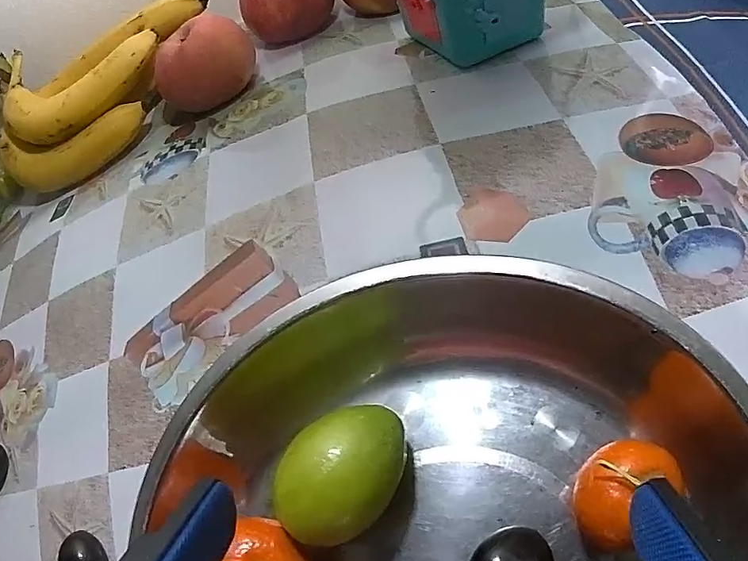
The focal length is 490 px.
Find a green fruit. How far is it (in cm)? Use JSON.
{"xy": [336, 478], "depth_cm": 14.6}
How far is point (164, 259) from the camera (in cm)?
24.2
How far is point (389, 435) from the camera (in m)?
0.158
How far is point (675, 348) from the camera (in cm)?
14.5
